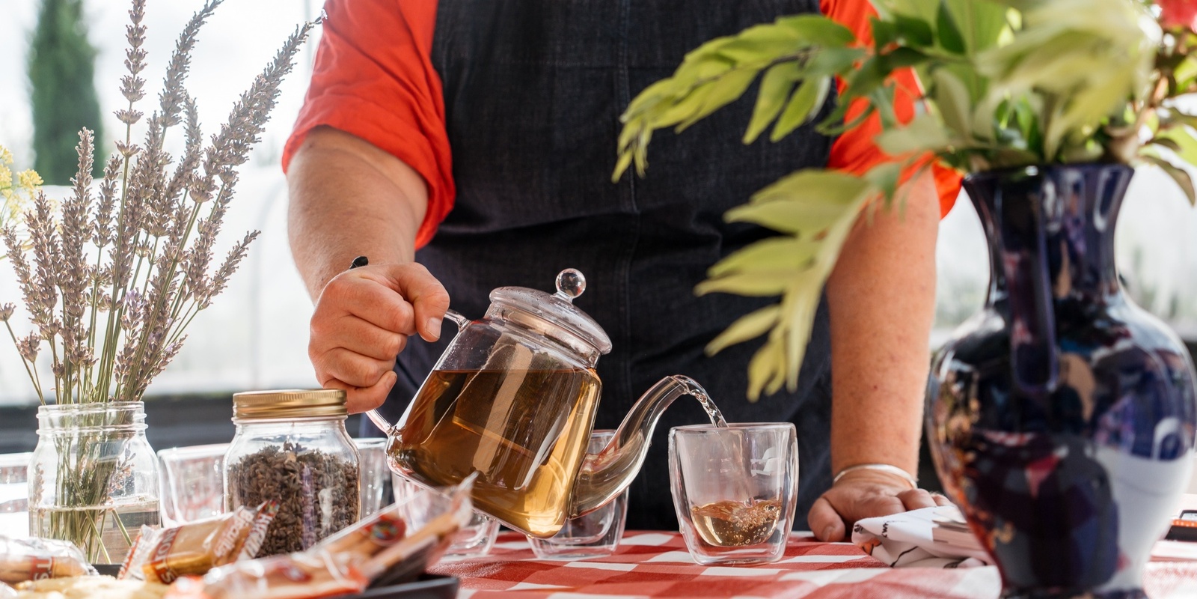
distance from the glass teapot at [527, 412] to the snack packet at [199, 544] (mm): 221
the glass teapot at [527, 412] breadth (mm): 202
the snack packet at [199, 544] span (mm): 94
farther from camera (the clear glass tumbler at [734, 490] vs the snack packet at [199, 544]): clear glass tumbler
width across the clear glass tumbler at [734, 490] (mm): 83
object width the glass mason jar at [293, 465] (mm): 83
